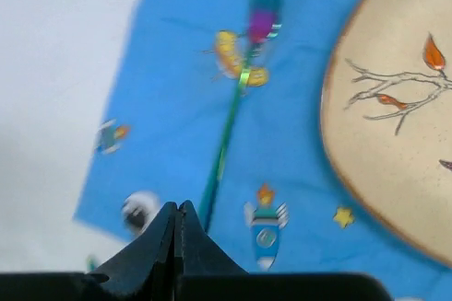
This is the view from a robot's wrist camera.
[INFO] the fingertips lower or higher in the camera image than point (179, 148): lower
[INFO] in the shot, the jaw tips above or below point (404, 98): below
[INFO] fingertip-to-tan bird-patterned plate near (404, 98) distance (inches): 6.3
